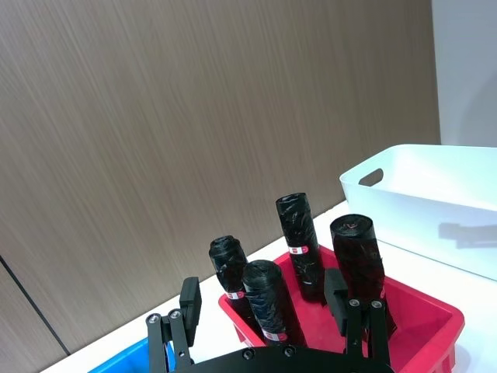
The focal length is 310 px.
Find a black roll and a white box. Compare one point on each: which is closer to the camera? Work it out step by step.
Black roll: pixel (268, 295), depth ≈ 29.4 cm
White box: pixel (432, 205), depth ≈ 42.1 cm
Compare the depths: 29.4 < 42.1
Closer: black roll
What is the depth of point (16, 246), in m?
0.46
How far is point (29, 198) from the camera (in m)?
0.45
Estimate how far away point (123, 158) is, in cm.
50.3
